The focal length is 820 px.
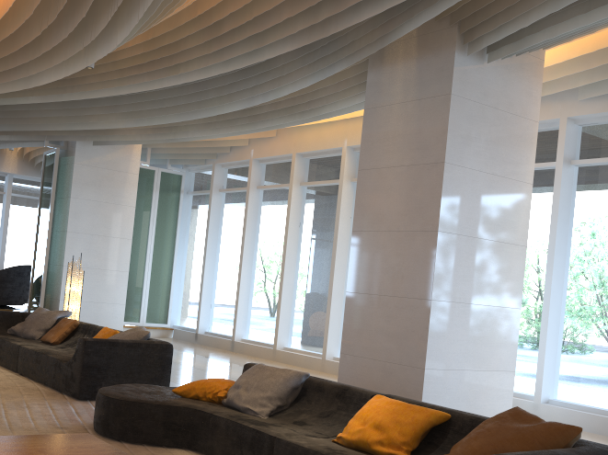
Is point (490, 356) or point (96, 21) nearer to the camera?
point (490, 356)

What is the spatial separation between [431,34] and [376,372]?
3.24 m

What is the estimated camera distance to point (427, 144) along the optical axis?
7567 millimetres

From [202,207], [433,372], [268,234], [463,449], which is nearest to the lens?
[463,449]

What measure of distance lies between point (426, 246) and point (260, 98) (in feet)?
12.6

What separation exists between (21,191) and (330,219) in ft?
39.8

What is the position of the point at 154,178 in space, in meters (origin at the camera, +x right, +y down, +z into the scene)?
(-2.96, -0.96, 16.65)

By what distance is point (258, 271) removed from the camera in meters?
14.7

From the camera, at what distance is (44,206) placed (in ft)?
51.8

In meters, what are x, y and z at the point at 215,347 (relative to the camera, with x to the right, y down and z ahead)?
(-1.64, 2.24, 15.19)

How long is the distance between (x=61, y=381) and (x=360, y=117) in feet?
21.0

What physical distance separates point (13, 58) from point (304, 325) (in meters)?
5.85

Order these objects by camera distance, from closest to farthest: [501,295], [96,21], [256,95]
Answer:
1. [501,295]
2. [96,21]
3. [256,95]

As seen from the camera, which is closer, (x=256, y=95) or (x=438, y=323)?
(x=438, y=323)

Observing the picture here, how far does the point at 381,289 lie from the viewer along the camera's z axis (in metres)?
7.83

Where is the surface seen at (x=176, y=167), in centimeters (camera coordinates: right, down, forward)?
(-258, -120, 1692)

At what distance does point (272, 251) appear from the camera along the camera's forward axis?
14413mm

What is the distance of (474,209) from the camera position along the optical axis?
7567 mm

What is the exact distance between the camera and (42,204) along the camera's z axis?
15933mm

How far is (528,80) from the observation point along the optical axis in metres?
8.01

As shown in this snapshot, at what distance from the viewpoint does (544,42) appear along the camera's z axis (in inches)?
280

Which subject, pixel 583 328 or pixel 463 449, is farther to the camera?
pixel 583 328

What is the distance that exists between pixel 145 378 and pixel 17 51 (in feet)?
16.4
